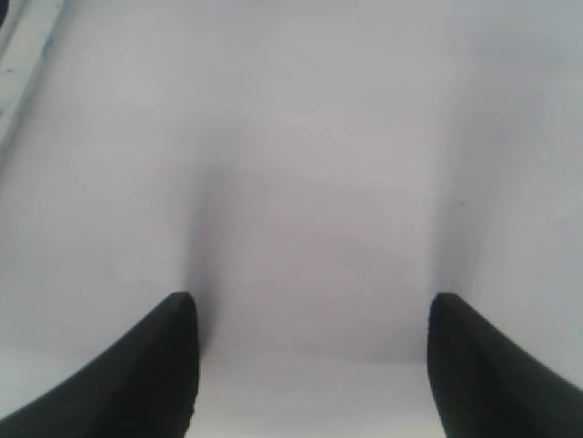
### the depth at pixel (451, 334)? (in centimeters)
10.2 centimeters

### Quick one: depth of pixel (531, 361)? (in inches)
3.4 inches

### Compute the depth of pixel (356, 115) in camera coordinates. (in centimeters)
13.3 centimeters

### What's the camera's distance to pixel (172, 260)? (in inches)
5.2 inches

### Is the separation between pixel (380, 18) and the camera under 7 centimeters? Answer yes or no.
No

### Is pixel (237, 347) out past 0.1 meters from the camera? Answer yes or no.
Yes

